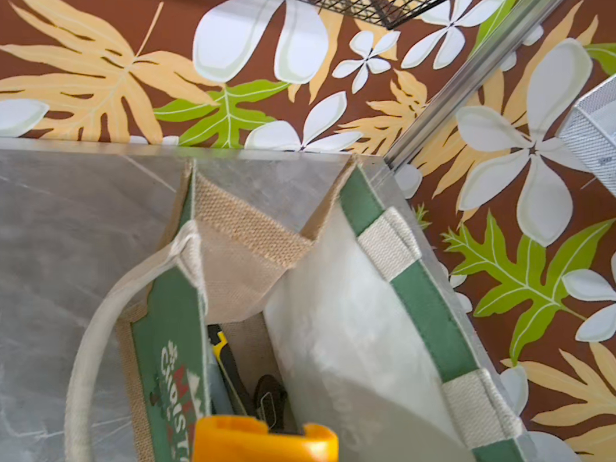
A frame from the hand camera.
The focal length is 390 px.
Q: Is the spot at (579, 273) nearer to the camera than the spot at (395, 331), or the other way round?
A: the spot at (395, 331)
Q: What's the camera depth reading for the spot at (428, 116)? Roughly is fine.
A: 0.77 metres
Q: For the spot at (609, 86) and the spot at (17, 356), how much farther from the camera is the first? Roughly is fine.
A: 0.16 metres
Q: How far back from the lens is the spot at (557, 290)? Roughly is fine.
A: 0.63 metres
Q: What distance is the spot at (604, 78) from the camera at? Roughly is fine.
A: 0.59 metres
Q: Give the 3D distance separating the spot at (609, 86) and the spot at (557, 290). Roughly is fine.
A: 0.28 metres
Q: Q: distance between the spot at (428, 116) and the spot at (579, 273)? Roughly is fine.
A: 0.34 metres
